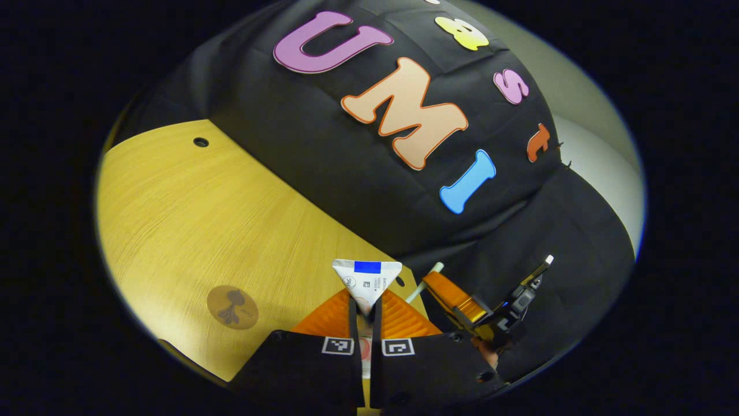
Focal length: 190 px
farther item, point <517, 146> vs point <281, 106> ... point <517, 146>
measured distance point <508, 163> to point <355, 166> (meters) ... 0.624
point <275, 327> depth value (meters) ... 0.220
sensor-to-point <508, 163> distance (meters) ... 0.578
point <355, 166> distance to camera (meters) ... 0.557
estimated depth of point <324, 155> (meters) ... 0.527
